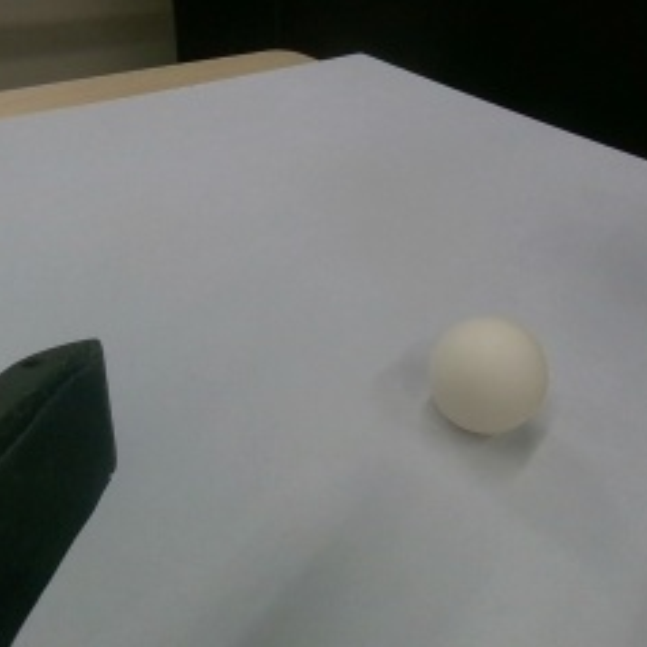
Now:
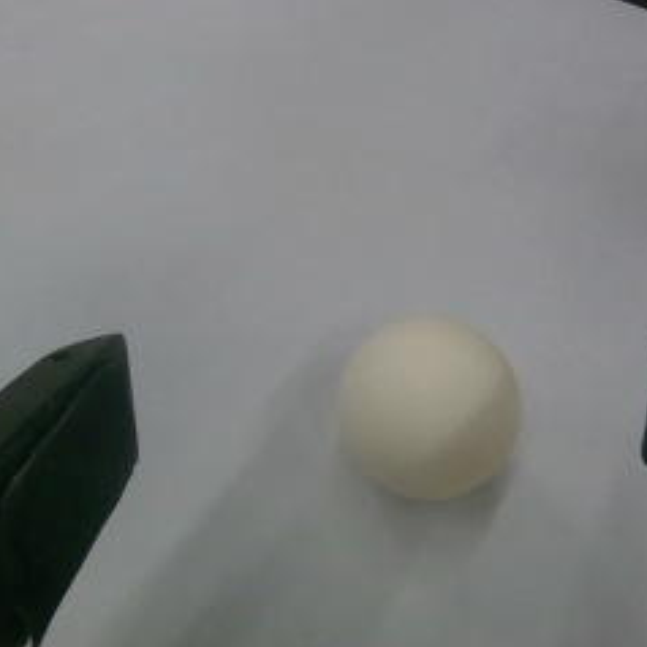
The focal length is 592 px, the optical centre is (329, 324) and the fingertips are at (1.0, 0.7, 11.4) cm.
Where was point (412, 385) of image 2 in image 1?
[481, 351]
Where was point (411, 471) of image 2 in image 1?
[476, 408]
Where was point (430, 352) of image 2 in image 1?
[492, 335]
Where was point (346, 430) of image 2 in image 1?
[435, 383]
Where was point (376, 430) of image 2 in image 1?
[456, 379]
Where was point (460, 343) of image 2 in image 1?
[512, 332]
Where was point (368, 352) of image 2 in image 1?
[450, 335]
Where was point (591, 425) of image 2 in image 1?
[602, 419]
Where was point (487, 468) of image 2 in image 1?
[525, 414]
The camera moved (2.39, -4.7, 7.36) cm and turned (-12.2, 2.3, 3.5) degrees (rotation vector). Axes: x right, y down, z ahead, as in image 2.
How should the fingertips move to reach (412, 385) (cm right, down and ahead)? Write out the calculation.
In image 1: (481, 351)
Lens distortion: small
Corrected for the turn = (481, 351) rotated by (12.2, -2.3, -3.5) degrees = (455, 216)
Shift in y = 216 - 385 = -169 px
Pixels from centre = 216 - 324 = -108 px
Depth = (focal length * move down - pixels from centre * move ahead) / shift = (592 * (-4.7) - (-108) * 7.36) / (-169) = (-2782.4 - (-794.88)) / (-169) = -1987.52 / (-169) = 11.8 cm
Right of the camera = (x - centre x) * depth / focal length = (412 - 329) * 11.8 / 592 = 1.7 cm
Down from the camera = (y - centre y) * depth / focal length = (385 - 324) * 11.8 / 592 = 1.2 cm
Offset = (right, down, depth) - fingertips = (1.7, 1.2, 11.8) - (1.0, 0.7, 11.4) = (0.7, 0.5, 0.4) cm
If I closed now, would that point be between the fingertips? yes
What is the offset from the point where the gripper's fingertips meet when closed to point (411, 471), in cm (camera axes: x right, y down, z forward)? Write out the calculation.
In image 1: (476, 408)
Lens distortion: small
Corrected for the turn = (476, 408) rotated by (12.2, -2.3, -3.5) degrees = (451, 273)
Shift in y = 273 - 471 = -198 px
Pixels from centre = 273 - 324 = -51 px
Depth = (focal length * move down - pixels from centre * move ahead) / shift = (592 * (-4.7) - (-51) * 7.36) / (-198) = (-2782.4 - (-375.36)) / (-198) = -2407.04 / (-198) = 12.2 cm
Right of the camera = (x - centre x) * depth / focal length = (411 - 329) * 12.2 / 592 = 1.7 cm
Down from the camera = (y - centre y) * depth / focal length = (471 - 324) * 12.2 / 592 = 3.0 cm
Offset = (right, down, depth) - fingertips = (1.7, 3.0, 12.2) - (1.0, 0.7, 11.4) = (0.7, 2.3, 0.8) cm
If I closed now, would that point be between the fingertips? no
